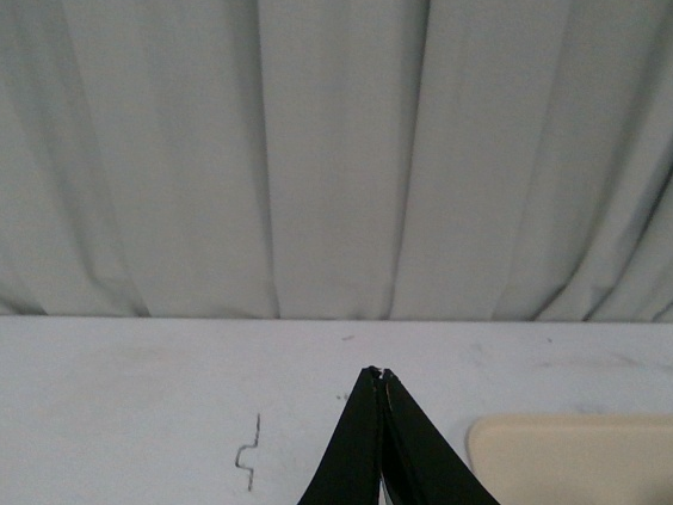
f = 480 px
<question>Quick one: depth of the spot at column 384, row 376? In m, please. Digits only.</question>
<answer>0.095</answer>
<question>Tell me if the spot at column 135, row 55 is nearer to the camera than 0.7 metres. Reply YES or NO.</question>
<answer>YES</answer>
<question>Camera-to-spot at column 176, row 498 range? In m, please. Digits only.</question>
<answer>0.336</answer>
